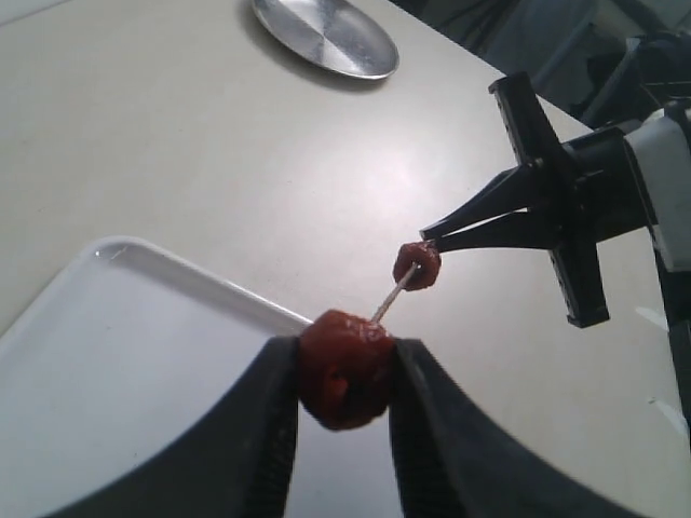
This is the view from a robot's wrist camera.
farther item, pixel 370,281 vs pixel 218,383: pixel 370,281
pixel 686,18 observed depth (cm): 160.7
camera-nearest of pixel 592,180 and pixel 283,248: pixel 592,180
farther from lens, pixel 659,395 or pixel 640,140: pixel 659,395
